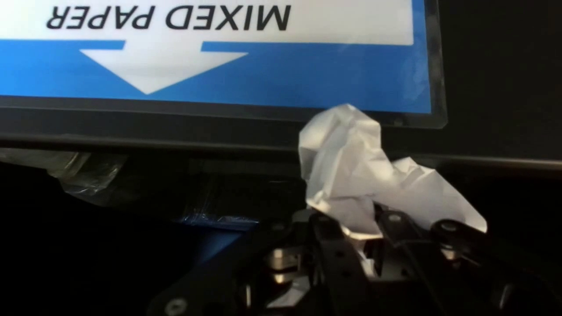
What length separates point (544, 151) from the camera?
0.453 feet

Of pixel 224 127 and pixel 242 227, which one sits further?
pixel 242 227

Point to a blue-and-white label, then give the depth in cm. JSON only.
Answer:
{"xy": [316, 74], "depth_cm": 16.1}

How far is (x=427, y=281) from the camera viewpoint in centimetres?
8.1

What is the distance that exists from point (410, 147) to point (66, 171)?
313 mm

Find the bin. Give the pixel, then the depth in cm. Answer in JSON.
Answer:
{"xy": [175, 129], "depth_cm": 15.9}

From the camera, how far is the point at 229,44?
173 mm

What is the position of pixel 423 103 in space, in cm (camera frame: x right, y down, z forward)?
(6.5, -2.6, 15.0)

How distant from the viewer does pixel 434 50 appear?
15.9cm

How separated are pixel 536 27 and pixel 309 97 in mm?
117

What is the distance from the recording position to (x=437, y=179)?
0.140 metres

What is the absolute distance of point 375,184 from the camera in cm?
13.6

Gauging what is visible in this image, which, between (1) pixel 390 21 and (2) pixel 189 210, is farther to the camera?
(2) pixel 189 210

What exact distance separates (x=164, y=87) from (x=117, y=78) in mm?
29

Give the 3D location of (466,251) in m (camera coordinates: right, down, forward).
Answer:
(0.061, 0.030, 0.106)

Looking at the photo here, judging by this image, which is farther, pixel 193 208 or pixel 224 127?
pixel 193 208

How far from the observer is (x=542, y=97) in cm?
14.6

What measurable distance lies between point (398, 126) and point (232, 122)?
0.078m

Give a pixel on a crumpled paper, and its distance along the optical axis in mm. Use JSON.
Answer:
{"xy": [351, 171], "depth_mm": 135}

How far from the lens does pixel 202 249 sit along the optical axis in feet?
1.810
